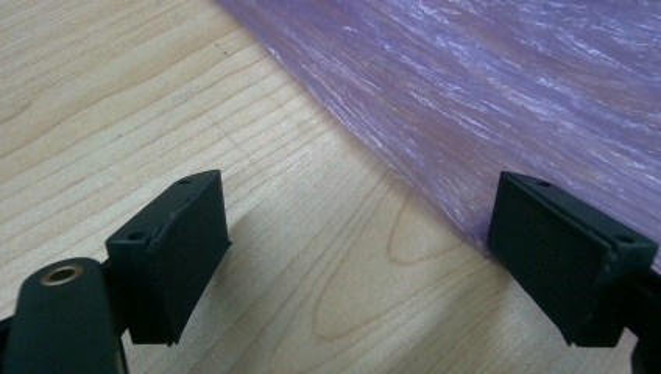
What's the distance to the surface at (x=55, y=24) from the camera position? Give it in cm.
14.5 centimeters
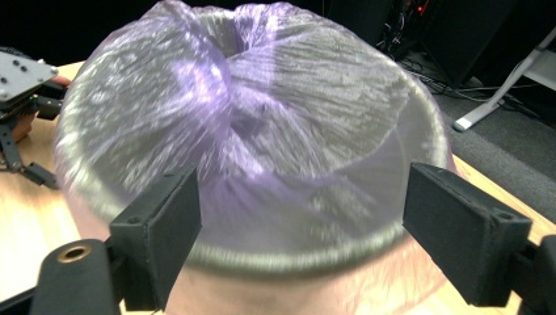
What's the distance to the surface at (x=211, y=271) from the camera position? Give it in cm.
10.8 centimeters
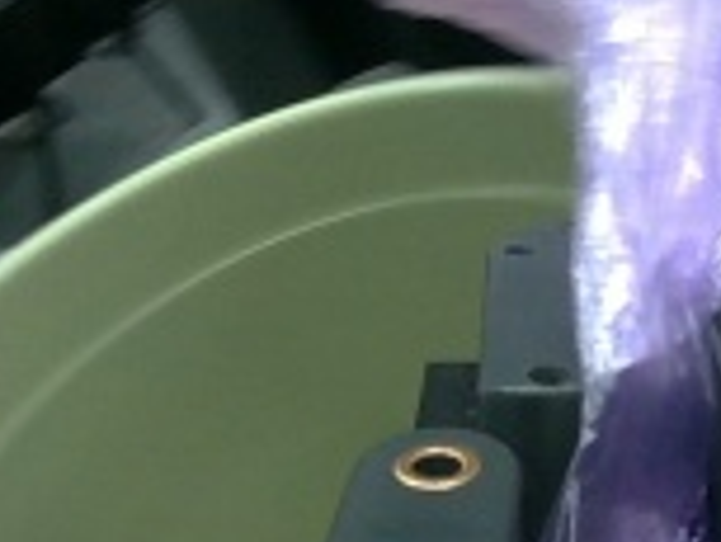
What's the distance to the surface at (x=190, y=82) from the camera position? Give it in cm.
242.1 centimeters
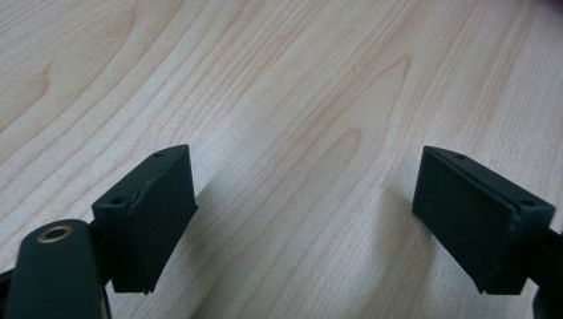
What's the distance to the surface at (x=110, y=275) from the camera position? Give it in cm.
6.3 centimeters
